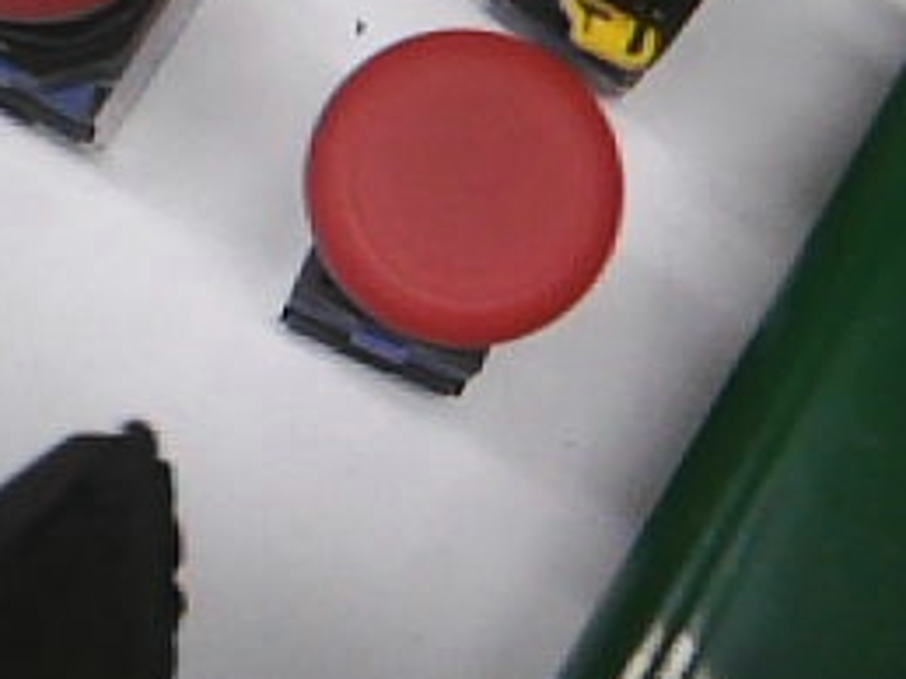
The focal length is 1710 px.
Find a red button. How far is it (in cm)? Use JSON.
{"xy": [463, 173], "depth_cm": 20.5}
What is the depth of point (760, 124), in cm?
29.4
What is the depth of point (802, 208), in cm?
29.3
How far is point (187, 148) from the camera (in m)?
0.270
